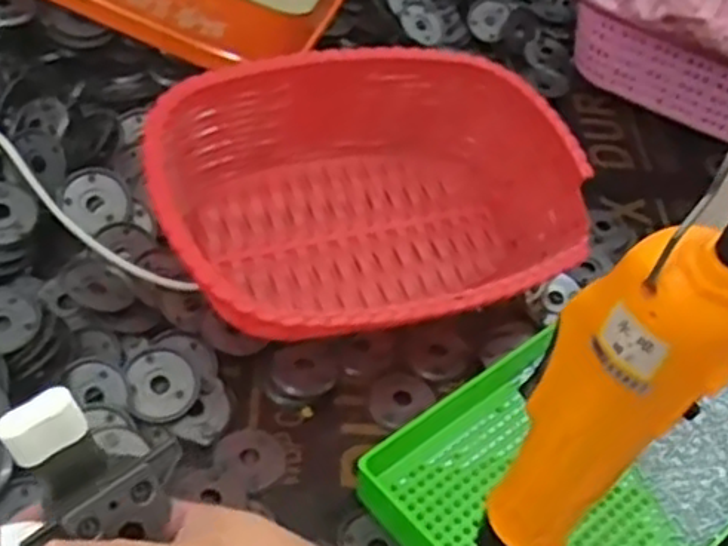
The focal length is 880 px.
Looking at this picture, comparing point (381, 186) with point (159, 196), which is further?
point (381, 186)

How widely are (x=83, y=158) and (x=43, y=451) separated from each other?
0.325m

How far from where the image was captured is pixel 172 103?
498 mm

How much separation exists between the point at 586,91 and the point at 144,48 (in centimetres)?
38.0

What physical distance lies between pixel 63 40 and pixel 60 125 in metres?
0.111

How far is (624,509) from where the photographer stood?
47.8cm

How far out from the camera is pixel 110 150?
555 millimetres

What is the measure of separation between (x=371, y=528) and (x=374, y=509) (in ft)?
0.038

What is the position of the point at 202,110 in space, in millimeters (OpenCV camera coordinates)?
(-96, -97, 522)

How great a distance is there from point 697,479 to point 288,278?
26.1 cm

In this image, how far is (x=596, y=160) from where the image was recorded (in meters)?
0.713

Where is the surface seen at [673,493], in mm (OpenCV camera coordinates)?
(170, 121, 484)

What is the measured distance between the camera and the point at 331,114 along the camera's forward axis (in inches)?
23.99

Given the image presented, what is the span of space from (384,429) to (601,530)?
5.08 inches

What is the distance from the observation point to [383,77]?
0.604 metres

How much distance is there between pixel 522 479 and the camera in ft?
1.025

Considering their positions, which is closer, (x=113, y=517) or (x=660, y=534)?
(x=113, y=517)

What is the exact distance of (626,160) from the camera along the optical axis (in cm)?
72.7

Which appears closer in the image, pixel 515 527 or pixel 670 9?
pixel 515 527

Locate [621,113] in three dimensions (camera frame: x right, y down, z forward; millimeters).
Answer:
(221, -137, 755)

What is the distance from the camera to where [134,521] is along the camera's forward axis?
0.292m

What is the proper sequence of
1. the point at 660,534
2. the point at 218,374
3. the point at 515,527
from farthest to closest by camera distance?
the point at 218,374 → the point at 660,534 → the point at 515,527

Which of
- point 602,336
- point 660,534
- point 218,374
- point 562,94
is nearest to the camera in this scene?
point 602,336
